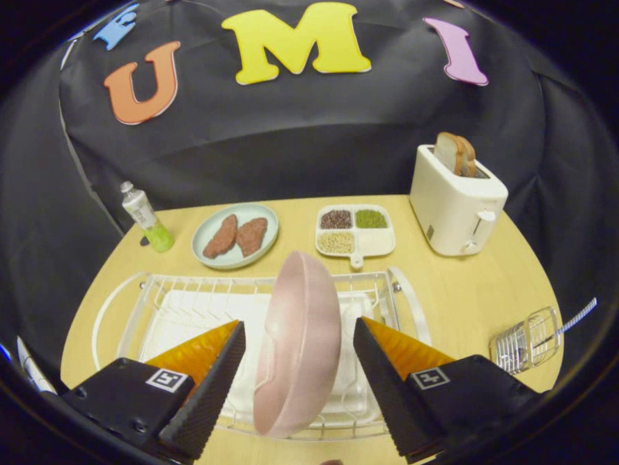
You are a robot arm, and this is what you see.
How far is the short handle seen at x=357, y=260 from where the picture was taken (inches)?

15.6 inches

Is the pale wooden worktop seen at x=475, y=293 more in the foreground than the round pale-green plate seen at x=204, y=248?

yep

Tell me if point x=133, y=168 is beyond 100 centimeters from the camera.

nope

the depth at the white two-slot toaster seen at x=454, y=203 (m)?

0.312 meters

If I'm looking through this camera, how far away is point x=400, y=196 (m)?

0.569 meters

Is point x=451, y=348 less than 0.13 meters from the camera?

nope

